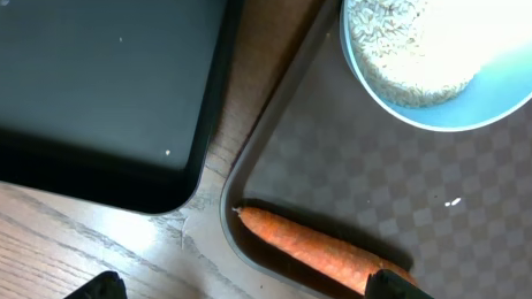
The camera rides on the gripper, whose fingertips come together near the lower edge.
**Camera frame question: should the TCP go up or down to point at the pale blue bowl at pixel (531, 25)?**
up

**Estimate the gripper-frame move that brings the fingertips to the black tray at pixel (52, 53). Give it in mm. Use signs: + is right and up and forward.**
(-112, 31, 152)

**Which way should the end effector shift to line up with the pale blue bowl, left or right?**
right

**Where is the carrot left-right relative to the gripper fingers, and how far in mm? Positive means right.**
66

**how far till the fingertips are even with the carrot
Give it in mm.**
111

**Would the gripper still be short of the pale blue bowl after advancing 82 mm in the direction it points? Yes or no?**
yes

